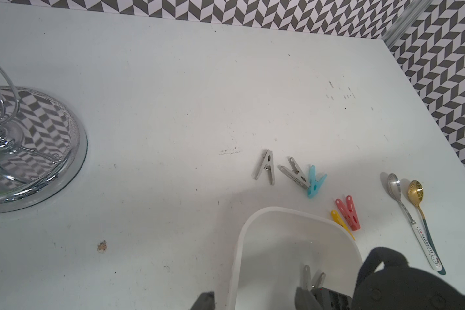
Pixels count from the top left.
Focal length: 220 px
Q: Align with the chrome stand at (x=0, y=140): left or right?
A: Left.
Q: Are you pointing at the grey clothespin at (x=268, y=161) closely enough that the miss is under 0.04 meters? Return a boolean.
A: False
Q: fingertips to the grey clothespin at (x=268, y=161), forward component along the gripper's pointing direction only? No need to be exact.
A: 0.28 meters.
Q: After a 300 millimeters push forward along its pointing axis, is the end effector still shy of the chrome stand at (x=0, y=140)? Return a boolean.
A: False
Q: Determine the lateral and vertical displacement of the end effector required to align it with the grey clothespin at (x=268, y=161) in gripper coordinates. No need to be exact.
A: 0.04 meters to the right, 0.07 meters down.
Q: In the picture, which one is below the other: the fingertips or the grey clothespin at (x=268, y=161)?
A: The fingertips.
